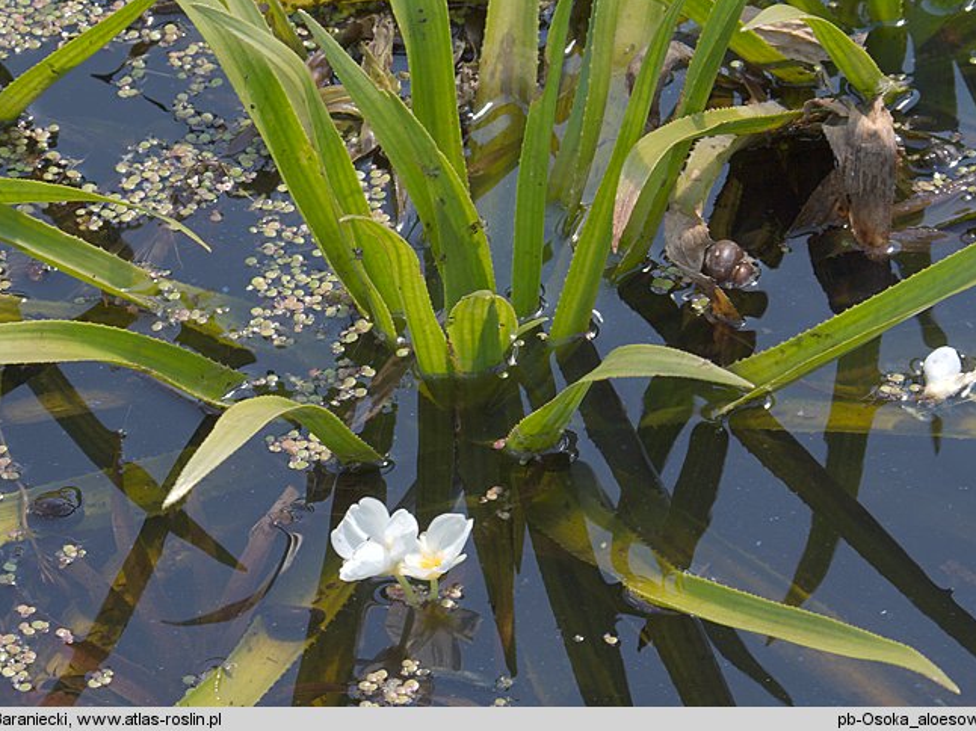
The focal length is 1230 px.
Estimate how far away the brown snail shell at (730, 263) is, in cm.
258.4
